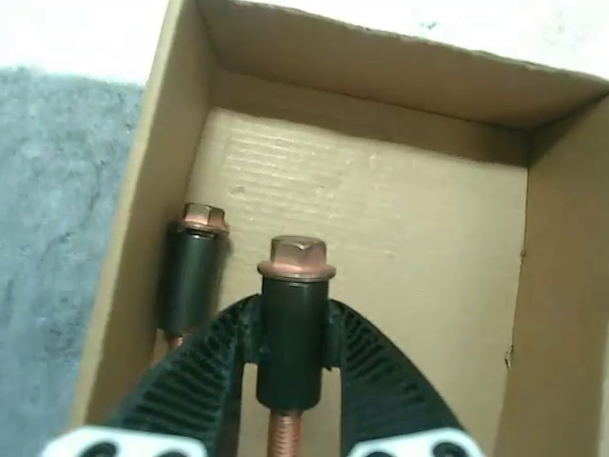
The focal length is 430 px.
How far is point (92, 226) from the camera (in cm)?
17.1
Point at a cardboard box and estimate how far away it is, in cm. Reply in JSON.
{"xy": [447, 168], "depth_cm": 18.8}
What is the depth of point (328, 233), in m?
0.179
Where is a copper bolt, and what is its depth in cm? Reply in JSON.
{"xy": [297, 256], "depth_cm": 11.3}
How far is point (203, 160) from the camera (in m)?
0.177
